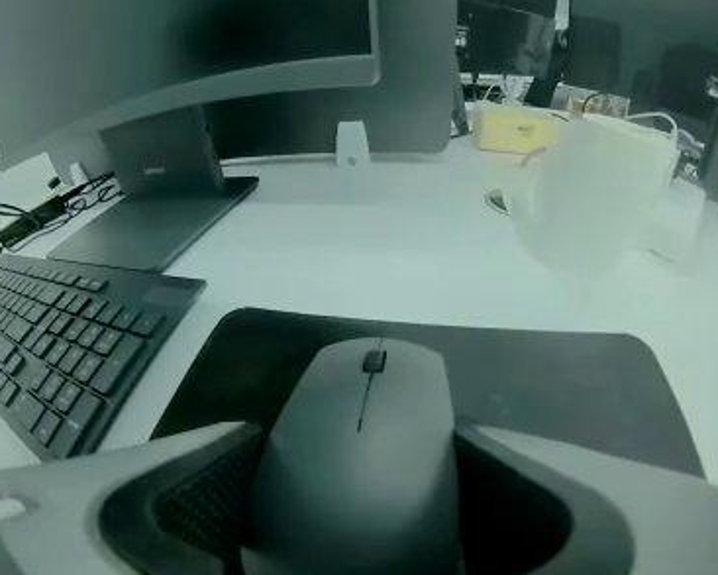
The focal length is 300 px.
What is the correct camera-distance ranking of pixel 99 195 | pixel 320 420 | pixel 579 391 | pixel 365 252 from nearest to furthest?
1. pixel 320 420
2. pixel 579 391
3. pixel 365 252
4. pixel 99 195

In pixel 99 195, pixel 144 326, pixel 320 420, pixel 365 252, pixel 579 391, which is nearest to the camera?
pixel 320 420

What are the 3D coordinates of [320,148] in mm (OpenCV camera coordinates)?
(-51, -186, 372)

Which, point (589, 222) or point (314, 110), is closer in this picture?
point (589, 222)

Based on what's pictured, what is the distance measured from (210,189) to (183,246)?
0.328ft

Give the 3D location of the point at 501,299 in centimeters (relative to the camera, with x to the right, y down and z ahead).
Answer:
(8.9, 0.8, 17.6)

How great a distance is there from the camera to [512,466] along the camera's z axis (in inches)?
2.73

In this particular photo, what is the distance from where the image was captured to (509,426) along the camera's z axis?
116 millimetres

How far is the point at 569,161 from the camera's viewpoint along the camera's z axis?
0.545ft

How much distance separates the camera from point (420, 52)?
273mm

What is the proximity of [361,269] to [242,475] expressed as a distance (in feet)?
0.477

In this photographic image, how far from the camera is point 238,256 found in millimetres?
228

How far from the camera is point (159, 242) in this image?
0.236 m

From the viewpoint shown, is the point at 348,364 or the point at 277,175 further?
the point at 277,175

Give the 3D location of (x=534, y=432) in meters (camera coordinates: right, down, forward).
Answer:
(0.076, 0.064, 0.112)

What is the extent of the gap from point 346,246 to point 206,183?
0.617 feet

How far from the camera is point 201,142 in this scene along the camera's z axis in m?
0.262

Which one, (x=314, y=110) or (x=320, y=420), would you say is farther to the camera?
(x=314, y=110)

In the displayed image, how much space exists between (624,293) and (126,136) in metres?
0.504

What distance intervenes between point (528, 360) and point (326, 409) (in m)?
0.106

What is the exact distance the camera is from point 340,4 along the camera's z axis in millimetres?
121

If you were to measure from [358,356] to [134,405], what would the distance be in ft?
0.396

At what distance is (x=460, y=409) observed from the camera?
0.124 meters
